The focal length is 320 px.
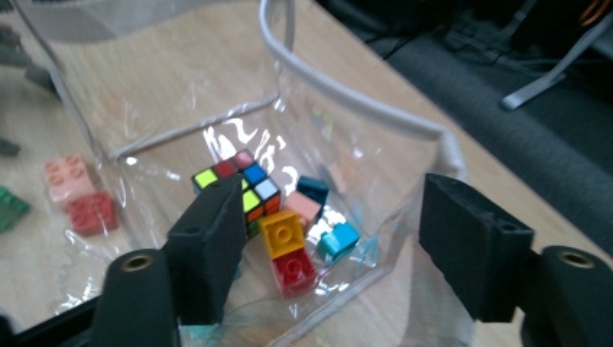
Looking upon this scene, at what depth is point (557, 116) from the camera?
5.027ft

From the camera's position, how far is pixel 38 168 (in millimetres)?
307

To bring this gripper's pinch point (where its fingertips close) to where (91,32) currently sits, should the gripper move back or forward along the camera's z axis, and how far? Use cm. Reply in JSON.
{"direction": "forward", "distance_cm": 8.0}

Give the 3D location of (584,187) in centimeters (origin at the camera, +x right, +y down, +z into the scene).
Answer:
(116.5, 5.7, 130.7)

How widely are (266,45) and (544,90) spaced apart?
1.914m

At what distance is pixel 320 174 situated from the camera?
35.2 cm

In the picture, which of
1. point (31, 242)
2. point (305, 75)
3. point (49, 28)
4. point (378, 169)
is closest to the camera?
point (305, 75)

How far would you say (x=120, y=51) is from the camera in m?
0.410

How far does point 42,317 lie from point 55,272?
0.112 ft

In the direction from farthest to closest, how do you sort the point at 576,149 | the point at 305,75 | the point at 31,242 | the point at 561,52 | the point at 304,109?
the point at 561,52, the point at 576,149, the point at 304,109, the point at 31,242, the point at 305,75

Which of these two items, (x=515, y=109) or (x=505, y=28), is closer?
(x=515, y=109)

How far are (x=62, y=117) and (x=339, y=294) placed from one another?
1.140 feet

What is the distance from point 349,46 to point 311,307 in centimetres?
38.3

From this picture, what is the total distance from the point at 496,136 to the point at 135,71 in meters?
1.455

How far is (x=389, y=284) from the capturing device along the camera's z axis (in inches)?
11.70

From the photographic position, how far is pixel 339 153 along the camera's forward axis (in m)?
0.371

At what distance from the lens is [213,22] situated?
1.540 ft

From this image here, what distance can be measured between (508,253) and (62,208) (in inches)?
13.51

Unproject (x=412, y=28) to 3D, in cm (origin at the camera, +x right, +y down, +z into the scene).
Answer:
(55.7, -76.0, 163.7)

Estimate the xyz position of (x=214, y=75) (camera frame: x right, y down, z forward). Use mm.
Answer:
(-119, -128, 410)

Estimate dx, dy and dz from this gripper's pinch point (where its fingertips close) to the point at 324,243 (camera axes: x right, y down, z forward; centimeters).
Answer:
(0.8, 5.5, 16.7)

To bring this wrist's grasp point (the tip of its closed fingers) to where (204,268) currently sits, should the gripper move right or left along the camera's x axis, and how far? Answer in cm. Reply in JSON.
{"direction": "left", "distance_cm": 3.1}

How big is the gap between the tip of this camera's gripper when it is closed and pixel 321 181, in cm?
20.3

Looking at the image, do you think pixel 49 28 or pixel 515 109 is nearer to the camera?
pixel 49 28

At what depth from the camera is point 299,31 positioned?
488 mm

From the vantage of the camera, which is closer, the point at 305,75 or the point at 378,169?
the point at 305,75

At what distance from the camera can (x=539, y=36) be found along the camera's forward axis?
172.2 cm
